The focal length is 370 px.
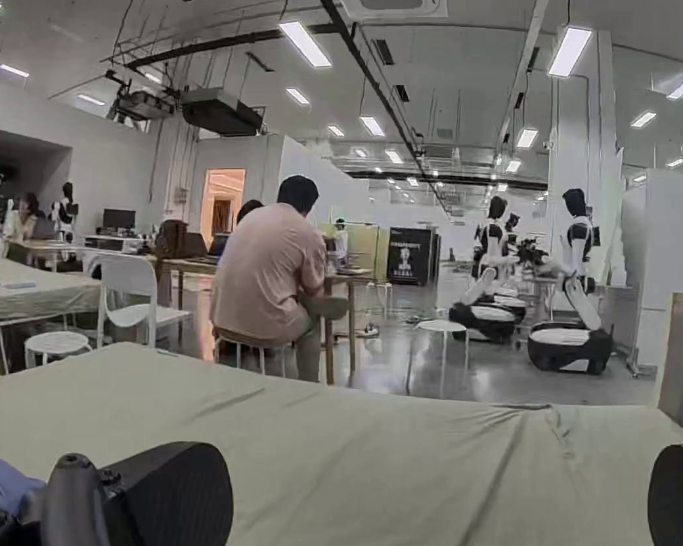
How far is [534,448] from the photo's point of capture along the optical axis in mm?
727

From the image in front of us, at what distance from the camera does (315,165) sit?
25.780 feet

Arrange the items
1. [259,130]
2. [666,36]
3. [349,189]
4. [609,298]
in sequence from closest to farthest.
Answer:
[609,298] → [666,36] → [259,130] → [349,189]

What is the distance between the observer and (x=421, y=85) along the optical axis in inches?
300.18

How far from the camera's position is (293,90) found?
26.278 ft

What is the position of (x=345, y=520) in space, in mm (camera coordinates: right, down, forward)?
(-17, 403, 535)

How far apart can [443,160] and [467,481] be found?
27.638 feet

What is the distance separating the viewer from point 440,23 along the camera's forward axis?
544.9 centimetres

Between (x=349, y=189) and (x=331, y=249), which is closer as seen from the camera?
(x=331, y=249)

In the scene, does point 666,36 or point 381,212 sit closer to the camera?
point 666,36

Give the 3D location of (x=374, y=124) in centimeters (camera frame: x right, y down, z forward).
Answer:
(57.2, -308.3, 739.9)

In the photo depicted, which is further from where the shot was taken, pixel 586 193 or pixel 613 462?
pixel 586 193

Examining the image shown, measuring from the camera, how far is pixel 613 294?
9.791ft

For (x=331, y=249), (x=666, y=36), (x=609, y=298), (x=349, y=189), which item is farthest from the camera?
(x=349, y=189)

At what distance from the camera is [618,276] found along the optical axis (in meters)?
2.775

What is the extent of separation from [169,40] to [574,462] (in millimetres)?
9038

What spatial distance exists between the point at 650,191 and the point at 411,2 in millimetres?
2754

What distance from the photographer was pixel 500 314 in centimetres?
352.3

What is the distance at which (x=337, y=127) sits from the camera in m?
8.390

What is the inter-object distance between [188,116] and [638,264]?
24.778 ft

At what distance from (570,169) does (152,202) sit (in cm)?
796.5

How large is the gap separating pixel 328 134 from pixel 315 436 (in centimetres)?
842.9

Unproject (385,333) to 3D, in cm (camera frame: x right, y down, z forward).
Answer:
(46.8, 66.3, 408.6)
